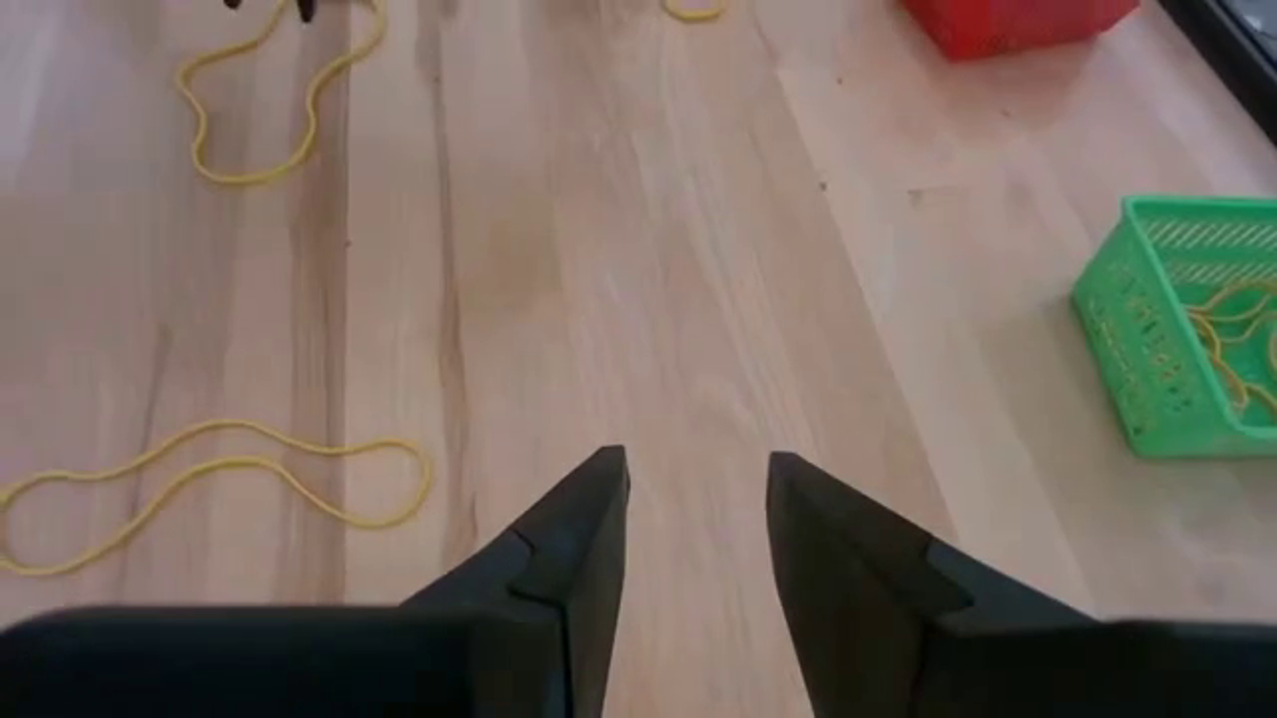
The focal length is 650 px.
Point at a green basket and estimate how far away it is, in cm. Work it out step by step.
Pixel: (1190, 246)
Endpoints: (1175, 198), (1175, 455)
Span in pixels = 455 - 198 = 257 px
Real span: about 11.2 cm
Distance from the camera = focal length * real span / span in pixels = 650 * 11.2 / 257 = 28.3 cm
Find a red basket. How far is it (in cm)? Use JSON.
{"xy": [978, 28], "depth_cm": 37.5}
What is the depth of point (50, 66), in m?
0.320
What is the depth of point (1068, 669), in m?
0.043
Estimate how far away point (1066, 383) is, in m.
0.299
